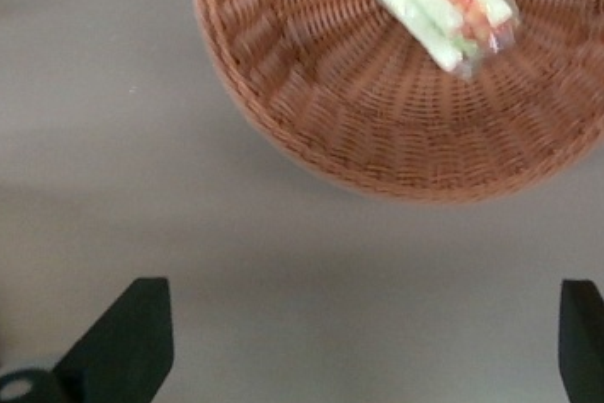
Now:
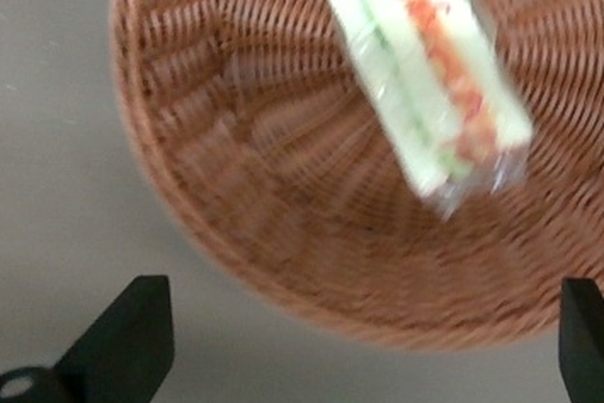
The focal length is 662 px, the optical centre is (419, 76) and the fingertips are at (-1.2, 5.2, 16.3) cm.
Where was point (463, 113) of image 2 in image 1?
[462, 8]
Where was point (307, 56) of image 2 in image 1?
[343, 6]
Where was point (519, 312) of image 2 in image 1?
[553, 151]
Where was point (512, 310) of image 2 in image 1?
[548, 151]
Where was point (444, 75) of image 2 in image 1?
out of view
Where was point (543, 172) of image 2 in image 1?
[545, 47]
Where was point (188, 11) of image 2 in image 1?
out of view
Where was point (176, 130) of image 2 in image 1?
[263, 84]
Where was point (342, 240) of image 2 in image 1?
[407, 137]
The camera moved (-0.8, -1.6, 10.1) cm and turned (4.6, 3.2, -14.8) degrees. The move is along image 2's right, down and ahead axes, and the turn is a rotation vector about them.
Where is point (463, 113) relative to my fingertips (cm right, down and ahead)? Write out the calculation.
Match in image 1: (462, 8)
Lens distortion: small
With the camera's turn undone = (462, 8) rotated by (-4.6, -3.2, 14.8) degrees = (434, 69)
Shift in y = 69 - 113 = -44 px
Pixels from centre = 69 - 76 = -7 px
Depth = (focal length * move down - pixels from centre * move ahead) / shift = (662 * (-1.6) - (-7) * 10.1) / (-44) = (-1059.2 - (-70.7)) / (-44) = -988.5 / (-44) = 22.5 cm
Right of the camera = (x - centre x) * depth / focal length = (463 - 419) * 22.5 / 662 = 1.5 cm
Down from the camera = (y - centre y) * depth / focal length = (113 - 76) * 22.5 / 662 = 1.3 cm
Offset = (right, down, depth) - fingertips = (1.5, 1.3, 22.5) - (-1.2, 5.2, 16.3) = (2.7, -3.9, 6.2) cm
If I closed now, would that point be between the fingertips? no
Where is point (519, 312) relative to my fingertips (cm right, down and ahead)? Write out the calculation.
Match in image 1: (553, 151)
Lens distortion: small
With the camera's turn undone = (553, 151) rotated by (-4.6, -3.2, 14.8) degrees = (486, 231)
Shift in y = 231 - 312 = -81 px
Pixels from centre = 231 - 76 = 155 px
Depth = (focal length * move down - pixels from centre * move ahead) / shift = (662 * (-1.6) - 155 * 10.1) / (-81) = (-1059.2 - 1565.5) / (-81) = -2624.7 / (-81) = 32.4 cm
Right of the camera = (x - centre x) * depth / focal length = (519 - 419) * 32.4 / 662 = 4.9 cm
Down from the camera = (y - centre y) * depth / focal length = (312 - 76) * 32.4 / 662 = 11.6 cm
Offset = (right, down, depth) - fingertips = (4.9, 11.6, 32.4) - (-1.2, 5.2, 16.3) = (6.1, 6.4, 16.1) cm
If I closed now, would that point be between the fingertips? no
